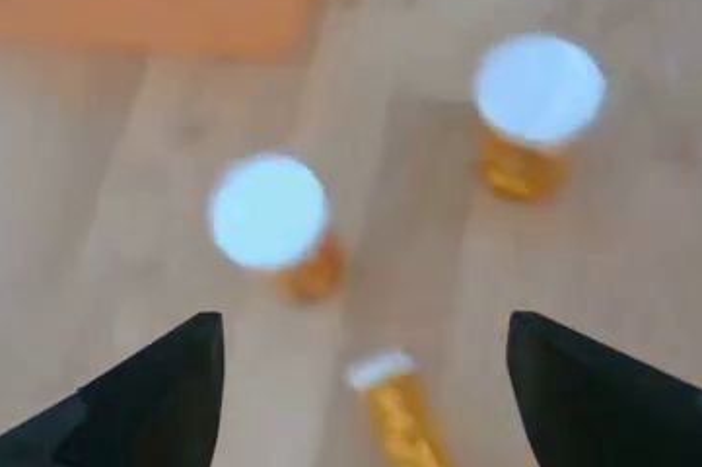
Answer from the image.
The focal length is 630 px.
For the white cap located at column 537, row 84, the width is 4.5 cm.
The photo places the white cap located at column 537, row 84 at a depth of 23.0 cm.
